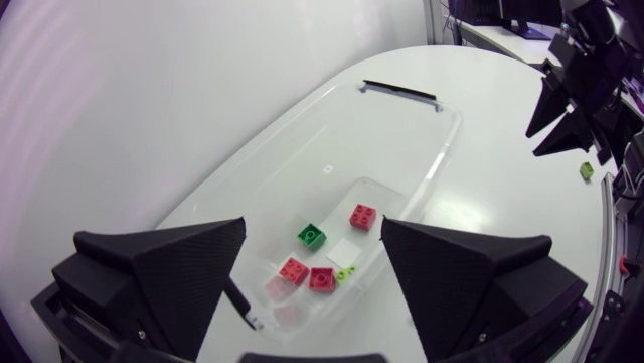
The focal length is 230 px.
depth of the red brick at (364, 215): 334 millimetres
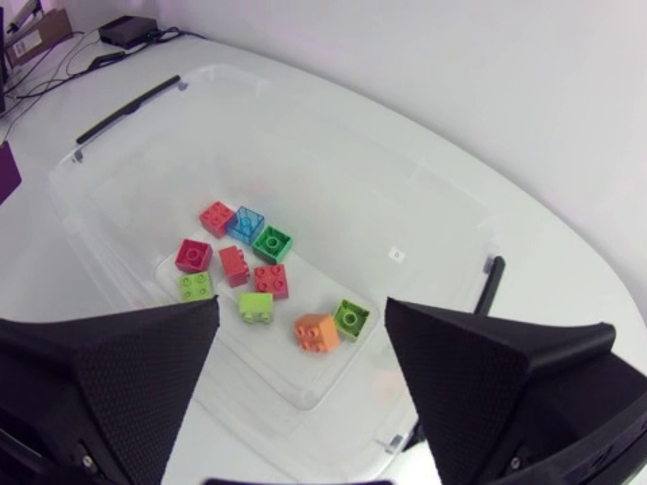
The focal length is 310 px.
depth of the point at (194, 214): 340 millimetres
